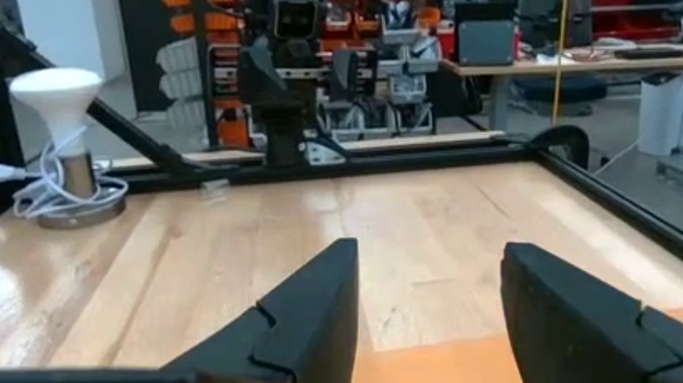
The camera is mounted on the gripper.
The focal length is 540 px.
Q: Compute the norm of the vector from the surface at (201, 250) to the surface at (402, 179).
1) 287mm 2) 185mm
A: 1) 287mm
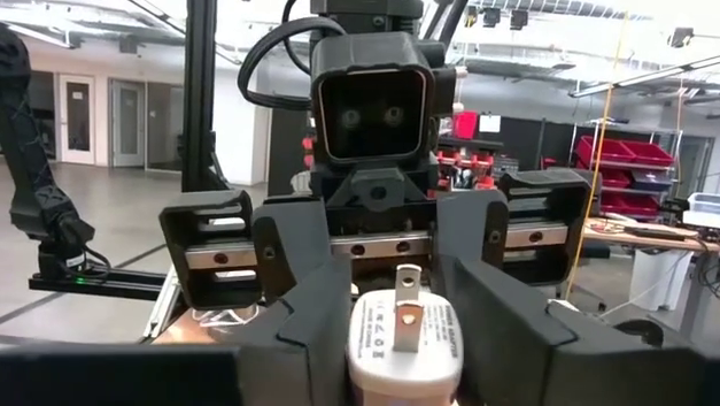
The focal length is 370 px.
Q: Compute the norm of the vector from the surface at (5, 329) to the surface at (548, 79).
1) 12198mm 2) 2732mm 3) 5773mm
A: 3) 5773mm
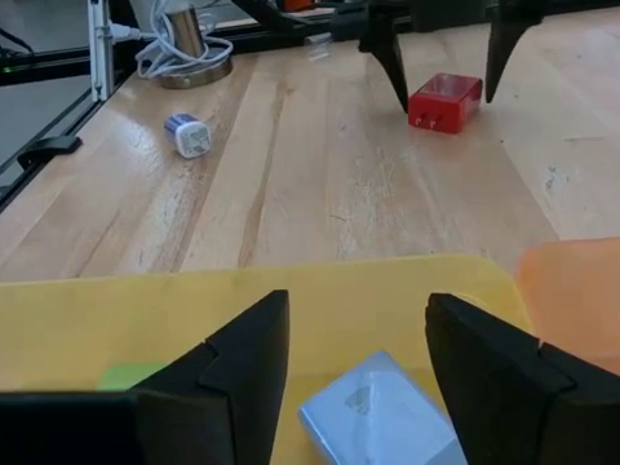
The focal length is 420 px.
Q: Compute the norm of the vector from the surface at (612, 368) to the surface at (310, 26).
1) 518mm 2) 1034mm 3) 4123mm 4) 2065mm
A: 1) 518mm
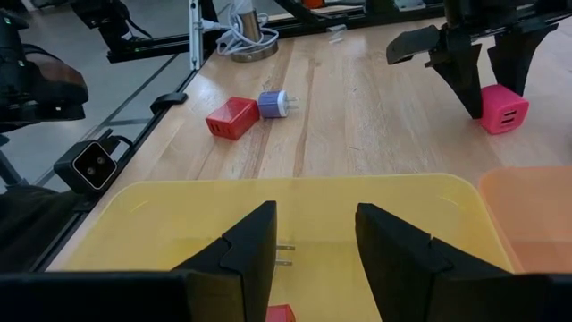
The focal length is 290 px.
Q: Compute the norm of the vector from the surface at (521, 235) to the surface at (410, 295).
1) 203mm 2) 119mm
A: 1) 203mm
